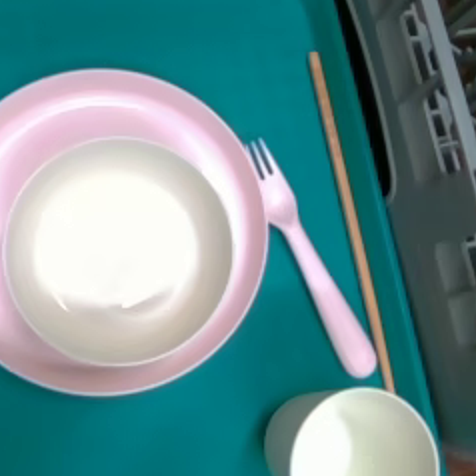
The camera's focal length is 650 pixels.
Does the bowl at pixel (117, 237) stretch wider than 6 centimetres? yes
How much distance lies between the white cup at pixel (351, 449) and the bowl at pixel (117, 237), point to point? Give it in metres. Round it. approximately 0.18 metres
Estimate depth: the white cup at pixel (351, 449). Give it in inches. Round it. approximately 14 inches
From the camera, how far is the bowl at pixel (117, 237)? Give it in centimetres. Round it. approximately 38 centimetres
